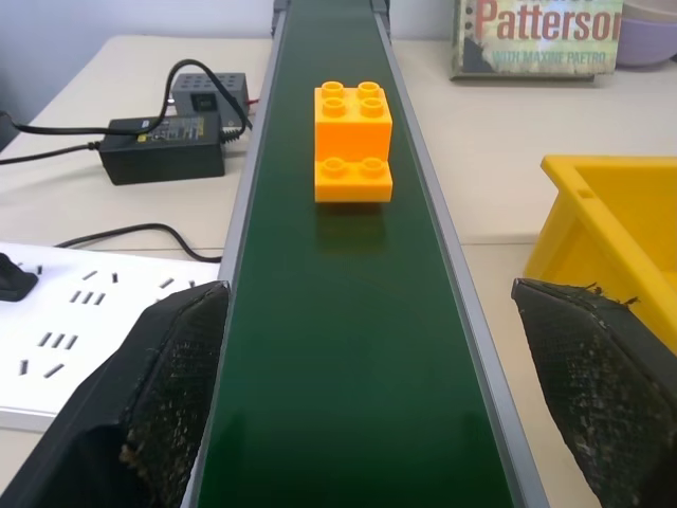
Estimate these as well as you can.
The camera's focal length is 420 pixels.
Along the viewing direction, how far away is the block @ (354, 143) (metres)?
around 0.177 metres
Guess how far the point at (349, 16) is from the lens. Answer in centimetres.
around 40.8 centimetres
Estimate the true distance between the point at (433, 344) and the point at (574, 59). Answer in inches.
around 18.2 inches
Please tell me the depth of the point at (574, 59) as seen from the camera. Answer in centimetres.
around 45.6 centimetres
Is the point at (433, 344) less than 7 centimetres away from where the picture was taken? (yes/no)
no
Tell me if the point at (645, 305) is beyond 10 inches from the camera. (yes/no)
no
